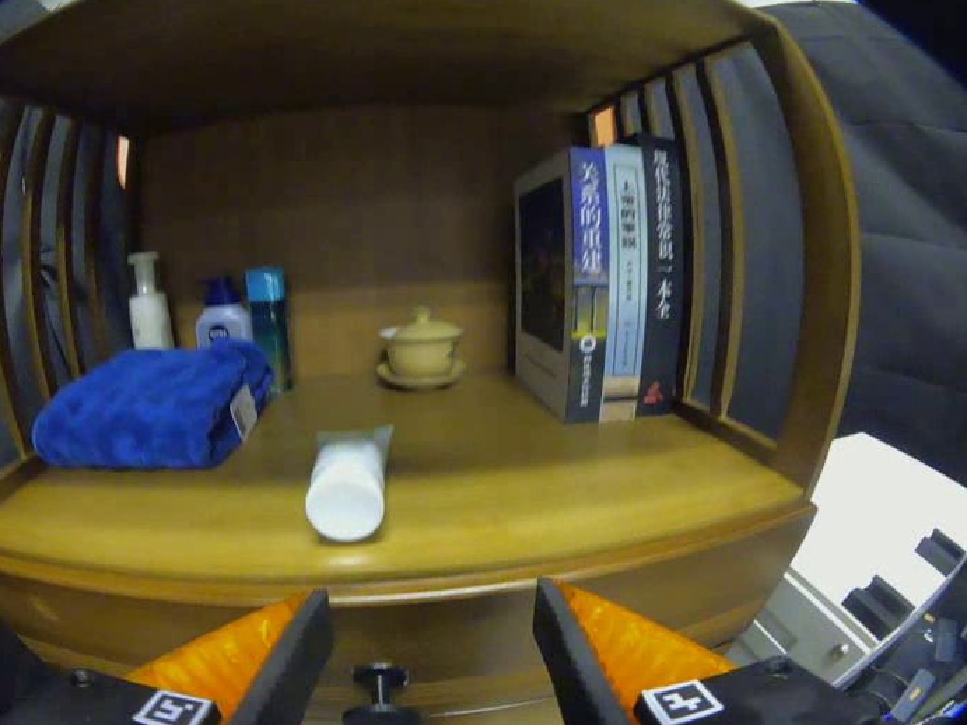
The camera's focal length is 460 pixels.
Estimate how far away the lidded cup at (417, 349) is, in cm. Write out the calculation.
Real size ≈ 7.6 cm
Edges: (382, 349), (458, 349)
Size in pixels = 458 − 382 = 76 px
Distance = focal length × real size / size in pixels = 460 × 7.6 / 76 = 46.0 cm
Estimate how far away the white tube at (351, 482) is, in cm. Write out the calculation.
Real size ≈ 3.6 cm
Edges: (310, 479), (385, 485)
Size in pixels = √((385 − 310)² + (485 − 479)²) = 75 px
Distance = focal length × real size / size in pixels = 460 × 3.6 / 75 = 22.1 cm
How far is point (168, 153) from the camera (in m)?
0.41
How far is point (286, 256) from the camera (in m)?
0.48
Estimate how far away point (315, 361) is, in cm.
53.9
